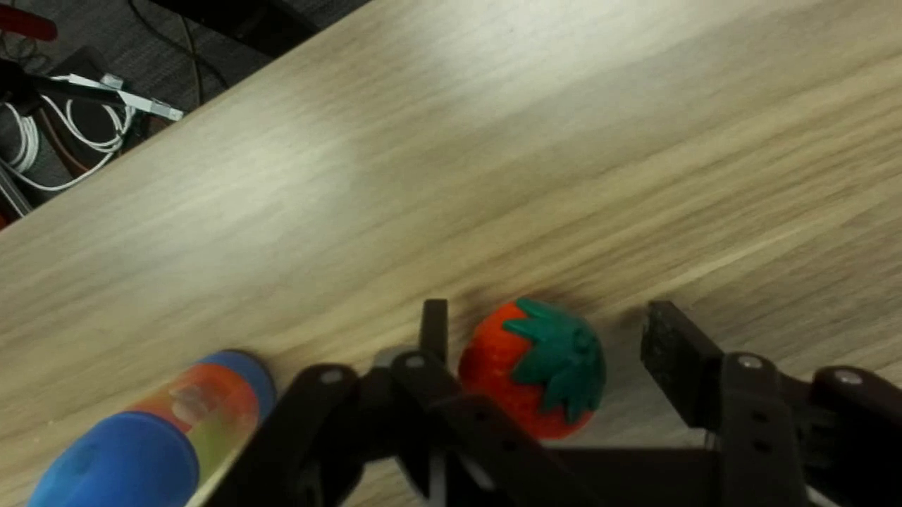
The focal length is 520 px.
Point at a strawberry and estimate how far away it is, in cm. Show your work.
Location: (532, 370)
Opposite edges: (481, 321), (598, 407)
Size in pixels = √((598 − 481)² + (407 − 321)²) = 145 px
Real size ≈ 4.4 cm
Depth = focal length × real size / size in pixels = 520 × 4.4 / 145 = 15.8 cm
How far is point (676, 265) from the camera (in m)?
0.173
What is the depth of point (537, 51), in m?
0.166
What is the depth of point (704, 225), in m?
0.170
